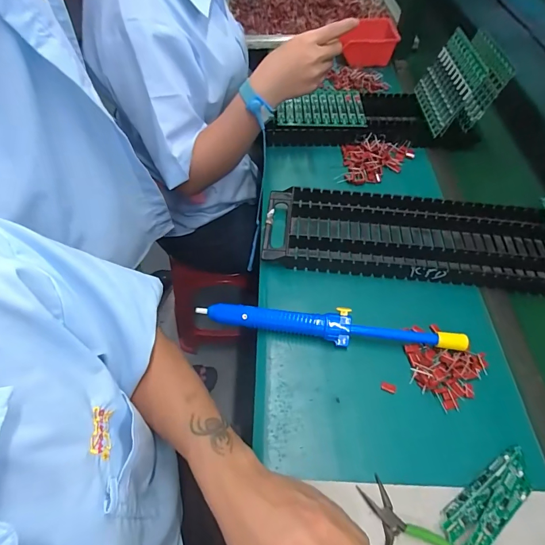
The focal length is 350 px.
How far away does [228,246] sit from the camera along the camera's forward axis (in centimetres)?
76.8

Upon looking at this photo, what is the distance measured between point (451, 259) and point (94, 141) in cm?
47.3

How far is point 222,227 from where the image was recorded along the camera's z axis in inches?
29.83

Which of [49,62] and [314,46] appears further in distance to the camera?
[314,46]

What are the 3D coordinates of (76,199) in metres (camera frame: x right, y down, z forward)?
(-0.228, -0.086, 0.411)

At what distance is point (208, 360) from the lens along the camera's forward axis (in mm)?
1115

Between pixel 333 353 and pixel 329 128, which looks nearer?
pixel 333 353

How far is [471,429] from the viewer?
0.38 meters

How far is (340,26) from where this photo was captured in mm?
452

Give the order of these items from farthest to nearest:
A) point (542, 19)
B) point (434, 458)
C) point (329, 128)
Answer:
point (542, 19) > point (329, 128) > point (434, 458)

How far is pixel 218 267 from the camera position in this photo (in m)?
0.85

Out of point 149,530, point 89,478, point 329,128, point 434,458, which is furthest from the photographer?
point 329,128

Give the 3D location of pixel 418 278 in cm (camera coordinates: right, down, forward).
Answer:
(20.2, 0.8, 48.9)

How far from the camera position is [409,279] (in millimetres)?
490

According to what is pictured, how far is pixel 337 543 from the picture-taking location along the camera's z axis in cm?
27.4

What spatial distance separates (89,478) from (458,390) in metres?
0.37

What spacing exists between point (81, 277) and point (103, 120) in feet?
0.62

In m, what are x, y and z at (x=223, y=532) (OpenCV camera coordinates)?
(-0.039, 0.210, 0.285)

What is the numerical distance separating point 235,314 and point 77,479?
230mm

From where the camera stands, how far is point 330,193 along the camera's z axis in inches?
21.43

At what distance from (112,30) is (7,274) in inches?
15.16

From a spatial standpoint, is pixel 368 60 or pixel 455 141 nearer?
pixel 455 141

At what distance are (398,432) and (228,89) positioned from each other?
1.815 ft
